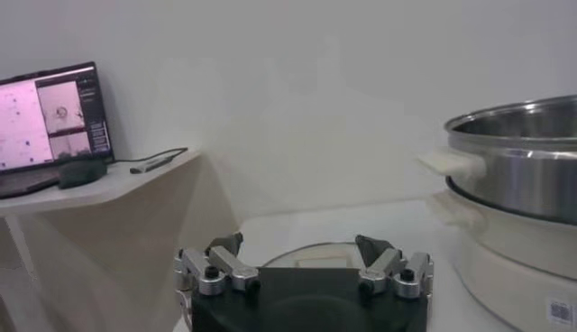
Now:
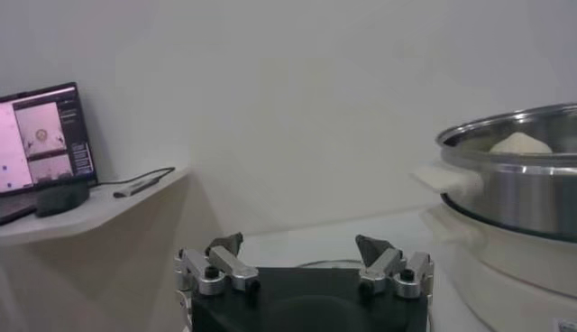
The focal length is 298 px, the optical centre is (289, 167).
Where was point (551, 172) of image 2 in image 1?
[556, 157]
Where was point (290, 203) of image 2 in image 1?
[299, 187]
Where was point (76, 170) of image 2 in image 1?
[93, 147]
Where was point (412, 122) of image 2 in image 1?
[423, 110]
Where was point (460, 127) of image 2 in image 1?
[469, 116]
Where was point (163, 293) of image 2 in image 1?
[174, 269]
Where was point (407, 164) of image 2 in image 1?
[416, 153]
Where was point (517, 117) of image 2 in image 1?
[525, 108]
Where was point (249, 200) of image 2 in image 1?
[258, 183]
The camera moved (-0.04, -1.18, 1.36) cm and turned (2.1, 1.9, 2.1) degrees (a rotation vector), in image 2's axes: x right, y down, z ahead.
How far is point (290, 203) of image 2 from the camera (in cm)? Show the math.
Same point in image 1: (299, 187)
Lens distortion: small
With the camera's turn undone = (299, 187) rotated by (-2.1, -1.9, -2.1) degrees = (290, 198)
Disparity in y = 198 - 203 = -5 px, too small to triangulate
Estimated depth ≈ 73.1 cm
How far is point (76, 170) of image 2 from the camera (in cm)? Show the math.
Same point in image 1: (93, 147)
Lens distortion: small
With the camera's turn undone = (93, 147) rotated by (-2.1, -1.9, -2.1) degrees = (78, 165)
Disparity in y = 165 - 170 = -5 px, too small to triangulate
Estimated depth ≈ 75.2 cm
